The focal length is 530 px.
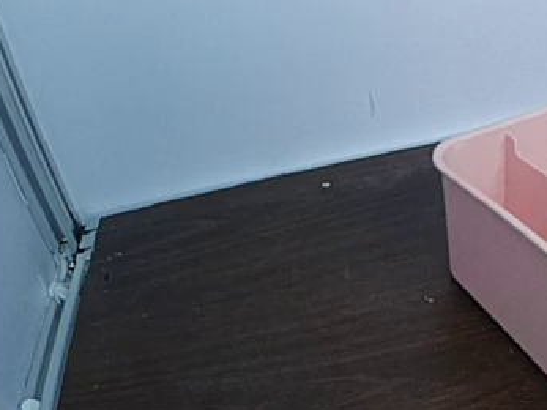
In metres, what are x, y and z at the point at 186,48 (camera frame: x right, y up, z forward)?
(-0.073, 0.132, 0.430)

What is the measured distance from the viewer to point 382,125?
1.594 ft

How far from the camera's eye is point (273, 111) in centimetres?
46.8

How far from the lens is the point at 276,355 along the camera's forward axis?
29.6cm

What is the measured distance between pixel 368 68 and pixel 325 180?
0.109 m

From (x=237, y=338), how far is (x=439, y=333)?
0.393 feet

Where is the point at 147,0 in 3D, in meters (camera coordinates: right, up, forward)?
(-0.103, 0.168, 0.406)

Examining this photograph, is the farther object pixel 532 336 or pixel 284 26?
pixel 284 26

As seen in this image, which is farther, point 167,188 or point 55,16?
point 167,188

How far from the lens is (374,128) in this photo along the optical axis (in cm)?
48.6

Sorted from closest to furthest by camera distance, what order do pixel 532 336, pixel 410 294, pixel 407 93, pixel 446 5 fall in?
1. pixel 532 336
2. pixel 410 294
3. pixel 446 5
4. pixel 407 93

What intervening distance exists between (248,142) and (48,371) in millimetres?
263

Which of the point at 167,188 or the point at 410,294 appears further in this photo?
the point at 167,188

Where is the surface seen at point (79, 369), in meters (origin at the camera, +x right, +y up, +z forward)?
(-0.124, -0.104, 0.313)

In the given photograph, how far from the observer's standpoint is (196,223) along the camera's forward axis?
1.415ft

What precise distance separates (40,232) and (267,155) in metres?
0.221

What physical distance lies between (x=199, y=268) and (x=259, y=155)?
0.489ft

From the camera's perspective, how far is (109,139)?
0.464m

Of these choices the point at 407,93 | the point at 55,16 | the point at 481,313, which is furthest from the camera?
the point at 407,93

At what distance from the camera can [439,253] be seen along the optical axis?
1.124 feet

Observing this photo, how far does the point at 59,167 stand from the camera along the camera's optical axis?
0.471 m

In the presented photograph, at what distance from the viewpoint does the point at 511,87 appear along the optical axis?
18.71 inches

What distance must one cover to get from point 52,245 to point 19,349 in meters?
0.133
